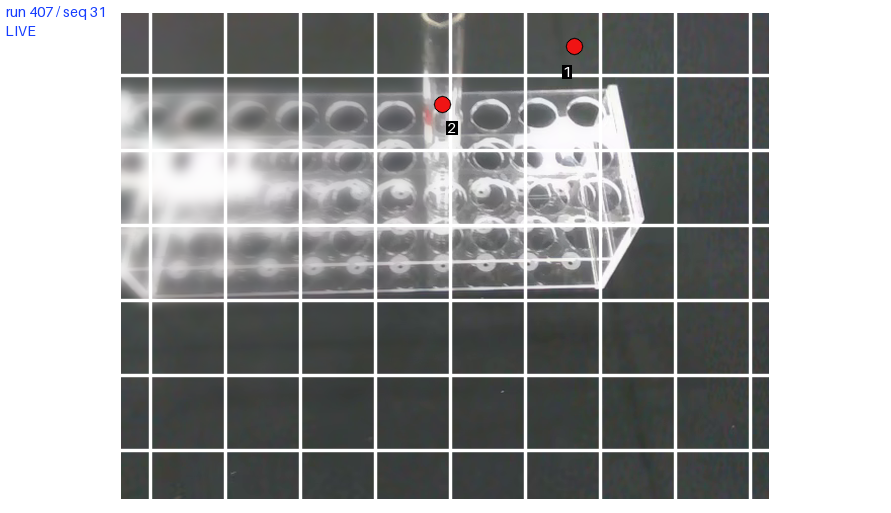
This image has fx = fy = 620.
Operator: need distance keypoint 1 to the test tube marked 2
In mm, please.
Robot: approximately 208 mm
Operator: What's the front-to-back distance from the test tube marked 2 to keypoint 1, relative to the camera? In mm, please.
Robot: approximately 170 mm
